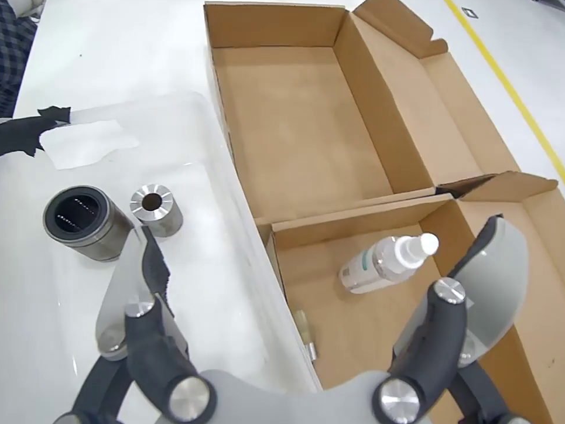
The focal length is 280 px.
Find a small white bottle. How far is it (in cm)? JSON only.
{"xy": [390, 260], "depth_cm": 22.3}
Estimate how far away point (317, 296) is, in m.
0.306
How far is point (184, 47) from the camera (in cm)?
41.0
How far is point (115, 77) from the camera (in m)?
0.367
